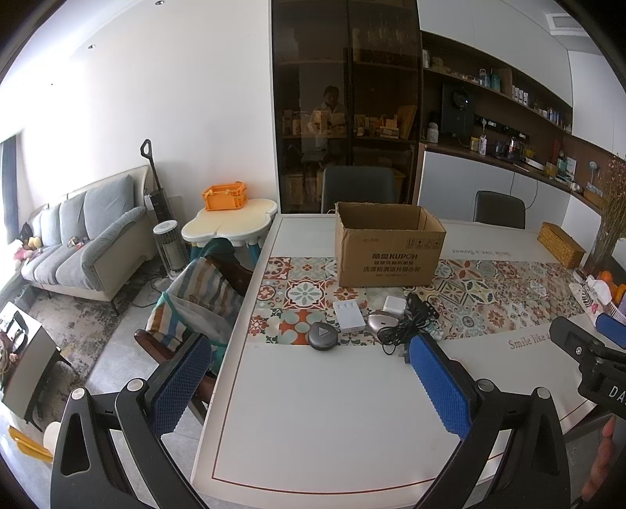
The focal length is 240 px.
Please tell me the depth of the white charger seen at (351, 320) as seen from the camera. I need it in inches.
Somewhere near 17.6 in.
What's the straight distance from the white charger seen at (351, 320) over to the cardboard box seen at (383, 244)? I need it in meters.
Close to 0.165 m.
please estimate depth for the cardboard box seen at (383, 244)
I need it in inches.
Its depth is about 18.5 in.
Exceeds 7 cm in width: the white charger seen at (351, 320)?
No.
